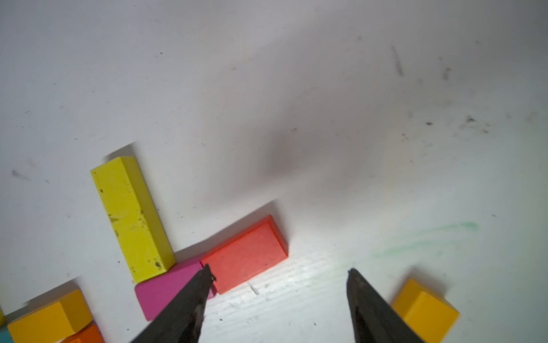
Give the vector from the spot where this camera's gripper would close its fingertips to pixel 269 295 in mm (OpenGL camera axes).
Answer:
(-3, -43, -58)

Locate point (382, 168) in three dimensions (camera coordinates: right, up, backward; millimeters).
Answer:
(80, 1, -140)

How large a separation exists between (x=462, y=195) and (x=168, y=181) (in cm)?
21.9

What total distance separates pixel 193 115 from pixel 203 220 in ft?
0.26

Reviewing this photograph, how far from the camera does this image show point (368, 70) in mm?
136

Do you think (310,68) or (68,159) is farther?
(68,159)

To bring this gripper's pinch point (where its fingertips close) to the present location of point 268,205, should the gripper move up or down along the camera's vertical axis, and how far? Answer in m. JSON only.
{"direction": "up", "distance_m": 0.025}

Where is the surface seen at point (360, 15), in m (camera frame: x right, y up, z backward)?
(0.061, 0.101, -0.135)

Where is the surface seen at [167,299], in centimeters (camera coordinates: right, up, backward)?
(-7.9, -9.1, -14.5)

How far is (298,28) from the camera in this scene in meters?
0.14

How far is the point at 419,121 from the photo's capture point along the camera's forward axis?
0.14 m

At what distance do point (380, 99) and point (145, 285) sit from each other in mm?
216

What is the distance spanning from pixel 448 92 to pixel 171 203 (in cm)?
21.8

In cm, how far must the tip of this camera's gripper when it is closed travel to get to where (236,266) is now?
5.4

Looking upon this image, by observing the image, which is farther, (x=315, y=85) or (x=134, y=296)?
(x=134, y=296)

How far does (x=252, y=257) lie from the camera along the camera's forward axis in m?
0.14

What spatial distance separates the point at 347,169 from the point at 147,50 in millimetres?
176

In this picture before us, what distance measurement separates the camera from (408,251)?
14.1cm

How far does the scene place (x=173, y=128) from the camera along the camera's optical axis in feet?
0.50

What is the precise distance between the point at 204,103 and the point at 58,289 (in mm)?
200

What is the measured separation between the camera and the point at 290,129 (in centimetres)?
14.4

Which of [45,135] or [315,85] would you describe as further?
[45,135]

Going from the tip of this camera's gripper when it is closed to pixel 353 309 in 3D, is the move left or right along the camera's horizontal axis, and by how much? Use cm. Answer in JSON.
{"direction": "right", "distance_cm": 3.6}

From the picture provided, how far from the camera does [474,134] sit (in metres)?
0.13

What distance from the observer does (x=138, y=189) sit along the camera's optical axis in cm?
14.8
